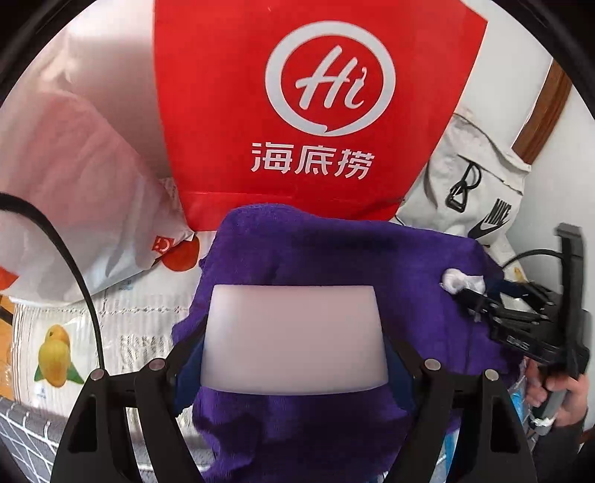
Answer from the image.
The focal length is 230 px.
<question>How far is the white foam block located at (294, 327) from me, looking through this camera?</question>
<answer>Approx. 0.100 m.</answer>
<question>Check which of the purple towel located at (334, 253) and the red paper bag located at (315, 112) is farther from the camera.</question>
<answer>The purple towel.</answer>
<question>Checking: how far is the red paper bag located at (315, 112) from the purple towel located at (334, 253)?</question>
<answer>Approx. 0.130 m.</answer>
<question>The spot at (289, 435) — depth?</question>
<answer>Approx. 0.130 m.</answer>
<question>Figure out whether the spot at (144, 237) or the spot at (418, 284) is nearer the camera.</question>
<answer>The spot at (144, 237).</answer>
<question>Tell me how far into the scene the spot at (410, 185) sits, measured from the camera.</question>
<answer>Approx. 0.199 m.</answer>
<question>Depth to the spot at (215, 199), please.</question>
<answer>Approx. 0.189 m.</answer>
